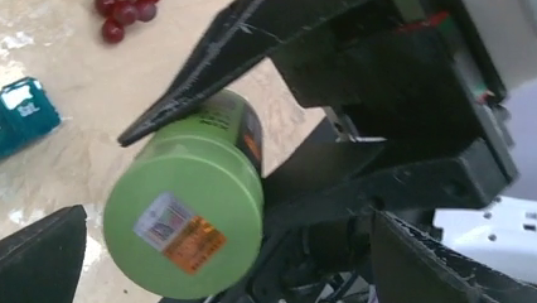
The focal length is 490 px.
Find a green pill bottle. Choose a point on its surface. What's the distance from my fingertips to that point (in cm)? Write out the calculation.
Where the fingertips would meet: pixel (225, 220), depth ≈ 14.8 cm
Green pill bottle: pixel (184, 210), depth ≈ 14.8 cm
Ahead = object depth - fingertip depth = 14.8 - 14.8 = 0.0 cm
Right of the fingertips ≈ -1.2 cm
Down from the fingertips ≈ -0.3 cm
Distance = √(ahead² + right² + down²) = √(0.0² + (-1.2)² + (-0.3)²) = 1.2 cm
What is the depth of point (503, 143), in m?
0.156
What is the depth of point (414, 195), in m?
0.170
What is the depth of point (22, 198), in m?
0.342
